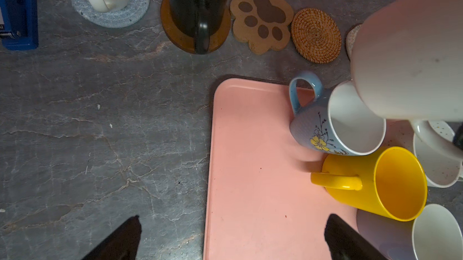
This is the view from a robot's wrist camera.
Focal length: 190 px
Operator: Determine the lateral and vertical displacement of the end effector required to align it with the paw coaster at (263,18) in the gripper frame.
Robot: right by 6 cm, then up by 9 cm
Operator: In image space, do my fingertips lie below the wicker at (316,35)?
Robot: yes
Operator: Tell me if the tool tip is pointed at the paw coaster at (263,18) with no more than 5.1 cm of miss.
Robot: no
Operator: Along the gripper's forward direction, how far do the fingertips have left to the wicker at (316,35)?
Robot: 32 cm
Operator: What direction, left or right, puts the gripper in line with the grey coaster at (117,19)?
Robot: left
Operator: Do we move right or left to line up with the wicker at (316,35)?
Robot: right
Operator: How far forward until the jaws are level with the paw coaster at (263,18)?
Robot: 31 cm
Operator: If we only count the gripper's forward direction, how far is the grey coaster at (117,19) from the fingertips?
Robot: 24 cm
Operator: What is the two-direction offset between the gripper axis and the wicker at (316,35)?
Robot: right by 16 cm, then up by 6 cm
